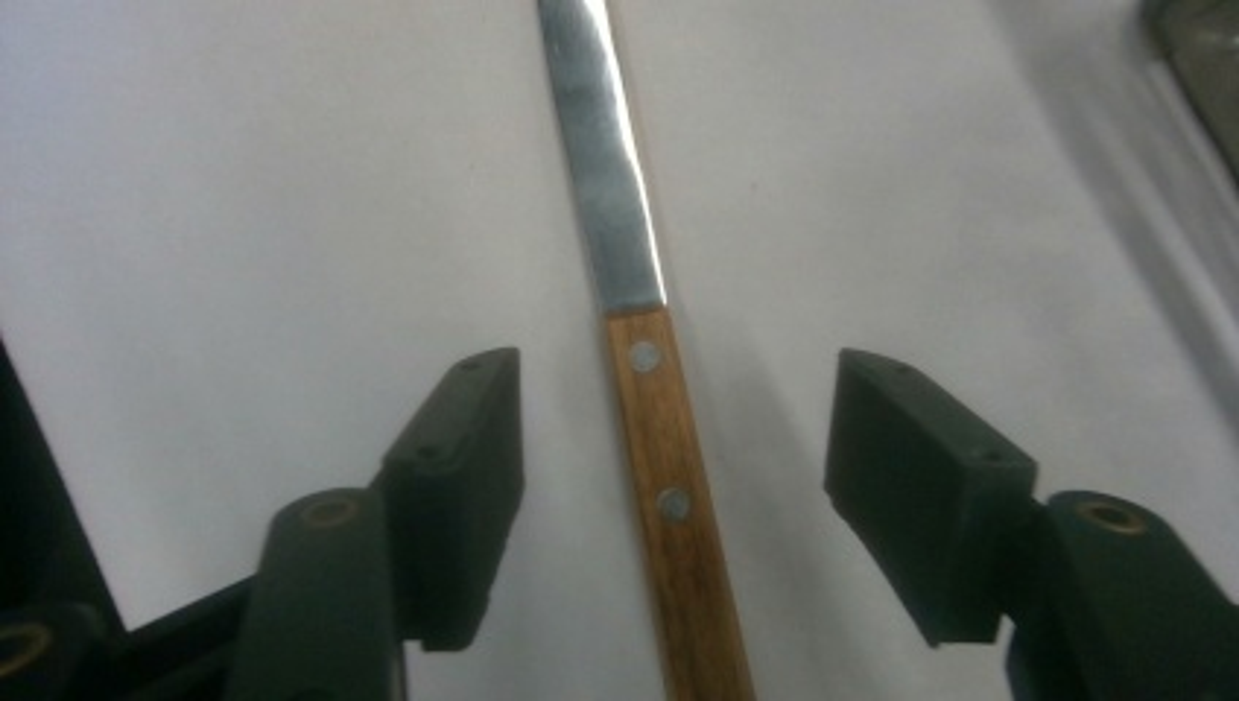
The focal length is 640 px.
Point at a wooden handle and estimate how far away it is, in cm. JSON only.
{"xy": [685, 568], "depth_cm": 11.3}
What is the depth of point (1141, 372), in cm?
12.7
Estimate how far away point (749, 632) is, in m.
0.12
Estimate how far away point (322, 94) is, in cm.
13.7
